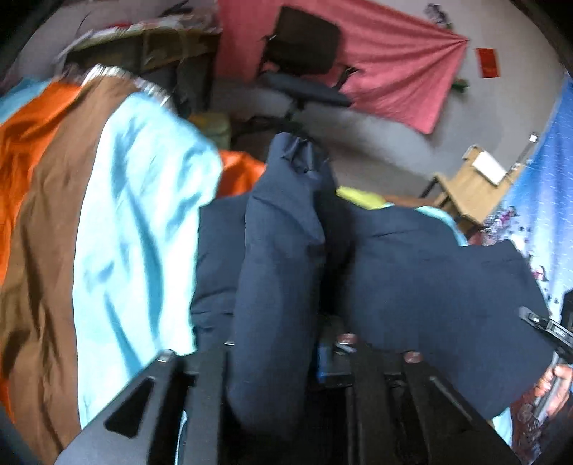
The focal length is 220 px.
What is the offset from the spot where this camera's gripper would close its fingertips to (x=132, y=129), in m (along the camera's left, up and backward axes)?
(0.224, 0.194, -0.098)

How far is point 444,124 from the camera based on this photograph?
4.645ft

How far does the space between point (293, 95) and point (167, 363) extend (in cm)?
113.9

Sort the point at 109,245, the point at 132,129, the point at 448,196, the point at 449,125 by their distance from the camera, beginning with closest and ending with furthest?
the point at 109,245, the point at 132,129, the point at 448,196, the point at 449,125

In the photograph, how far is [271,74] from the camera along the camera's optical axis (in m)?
0.916

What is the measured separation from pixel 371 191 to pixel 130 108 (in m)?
1.475

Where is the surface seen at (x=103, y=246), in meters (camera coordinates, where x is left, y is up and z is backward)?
(0.206, -0.008, -0.182)

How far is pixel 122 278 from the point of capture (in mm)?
181

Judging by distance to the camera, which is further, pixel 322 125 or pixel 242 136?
pixel 322 125

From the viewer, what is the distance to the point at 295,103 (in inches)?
43.27

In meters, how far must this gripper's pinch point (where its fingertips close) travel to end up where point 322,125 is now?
1.757

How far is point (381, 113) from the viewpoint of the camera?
1.444 meters

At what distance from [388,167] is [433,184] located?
0.849 m

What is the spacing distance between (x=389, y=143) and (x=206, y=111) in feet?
5.169

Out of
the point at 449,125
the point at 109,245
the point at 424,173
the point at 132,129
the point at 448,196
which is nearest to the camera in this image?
the point at 109,245

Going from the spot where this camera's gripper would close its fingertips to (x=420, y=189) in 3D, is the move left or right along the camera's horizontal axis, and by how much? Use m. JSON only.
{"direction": "right", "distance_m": 1.247}

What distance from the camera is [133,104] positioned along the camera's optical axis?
0.815 ft

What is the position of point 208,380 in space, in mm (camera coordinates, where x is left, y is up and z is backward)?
(26, -47, -59)

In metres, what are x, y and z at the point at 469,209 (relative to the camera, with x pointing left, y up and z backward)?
(-0.960, 0.159, -0.850)

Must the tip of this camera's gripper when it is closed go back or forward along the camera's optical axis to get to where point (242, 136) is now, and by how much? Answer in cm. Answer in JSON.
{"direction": "forward", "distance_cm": 121.6}

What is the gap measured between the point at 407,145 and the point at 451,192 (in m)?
1.041

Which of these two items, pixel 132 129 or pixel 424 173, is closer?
pixel 132 129

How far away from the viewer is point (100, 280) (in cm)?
17.1

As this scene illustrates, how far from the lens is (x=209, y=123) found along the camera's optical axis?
0.724 meters

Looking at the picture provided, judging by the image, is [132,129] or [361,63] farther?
[361,63]

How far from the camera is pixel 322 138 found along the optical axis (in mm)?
1678

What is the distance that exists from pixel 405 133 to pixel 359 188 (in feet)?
2.742
